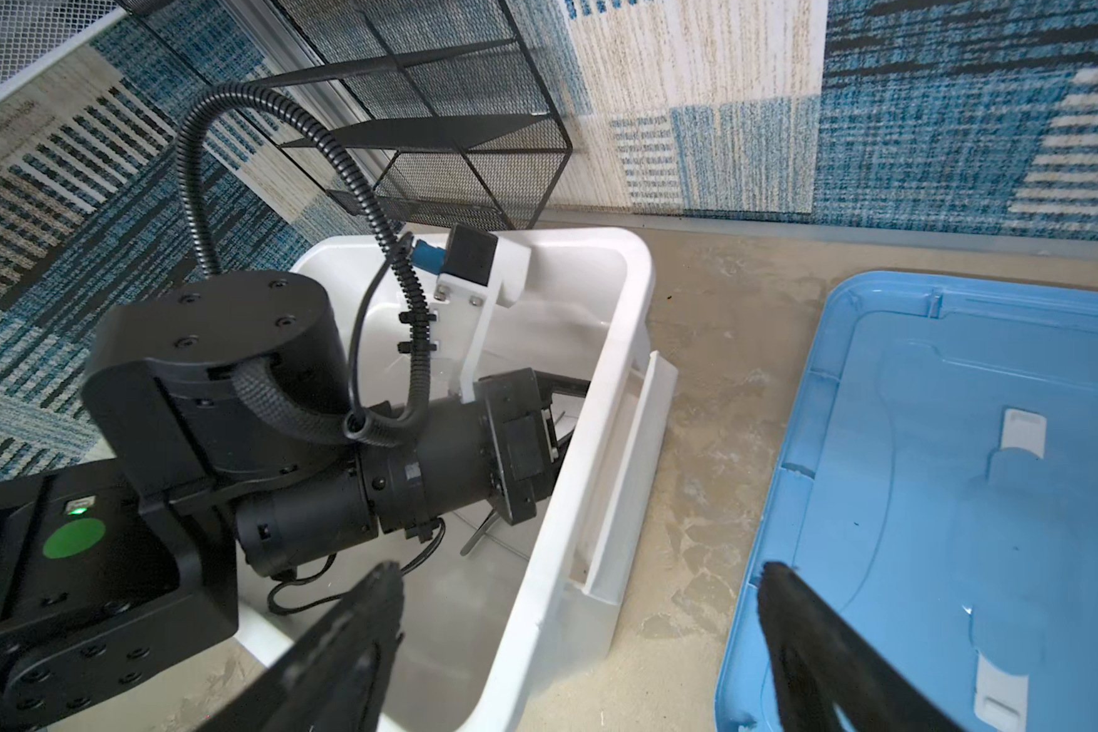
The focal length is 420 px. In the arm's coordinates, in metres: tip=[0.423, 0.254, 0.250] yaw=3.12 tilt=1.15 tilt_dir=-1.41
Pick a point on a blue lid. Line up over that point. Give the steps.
Blue lid: at (977, 511)
Spot straight below the gripper: (709, 655)
Offset right in the picture ≈ 0.168 m
Offset up in the picture ≈ 0.061 m
Picture right, in the arm's axes = (cos(yaw), sin(yaw)) = (cos(3.12), sin(3.12)) = (-1.000, 0.022)
Picture up, in the arm's axes = (-sin(yaw), cos(yaw)) = (-0.022, -1.000)
Move = offset right × picture right + offset up × picture up = 0.168 × (-1.000, 0.022) + 0.061 × (-0.022, -1.000) = (-0.169, -0.057) m
Target = tip + move = (0.423, 0.254) + (-0.169, -0.057) = (0.254, 0.197) m
Distance to move = √((-0.169)² + (-0.057)²) = 0.178 m
Already lined up (within 0.02 m)? 0.178 ≥ 0.02, so no
